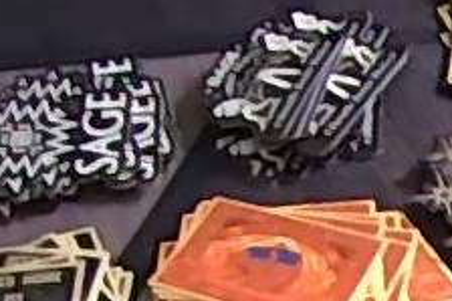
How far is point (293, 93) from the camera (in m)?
0.531
